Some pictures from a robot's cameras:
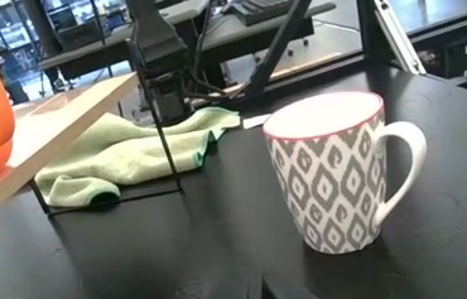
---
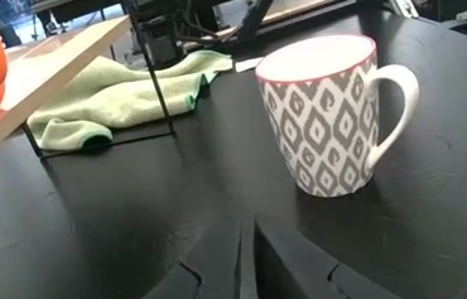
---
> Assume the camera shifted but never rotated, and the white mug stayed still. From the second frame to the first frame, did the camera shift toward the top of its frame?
yes
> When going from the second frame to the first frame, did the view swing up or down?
up
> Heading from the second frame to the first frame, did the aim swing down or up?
up
